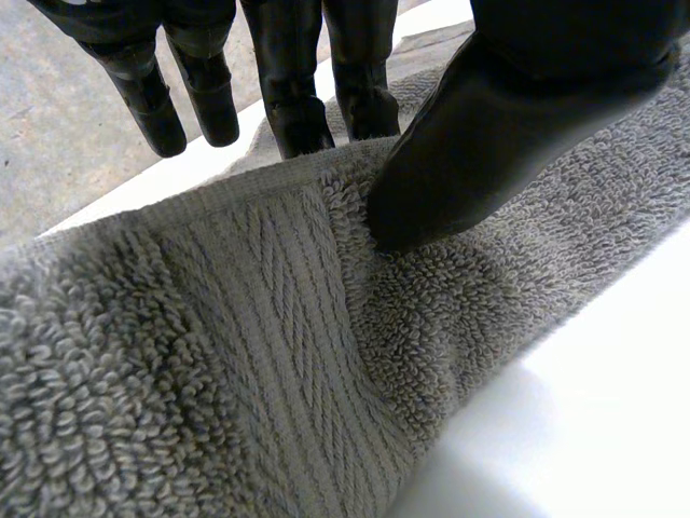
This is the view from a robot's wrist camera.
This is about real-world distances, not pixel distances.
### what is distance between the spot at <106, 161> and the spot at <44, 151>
about 3.0 inches

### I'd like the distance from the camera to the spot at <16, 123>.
about 22.3 inches

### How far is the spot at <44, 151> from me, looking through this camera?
about 23.2 inches

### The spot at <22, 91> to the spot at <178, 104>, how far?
about 8.1 inches

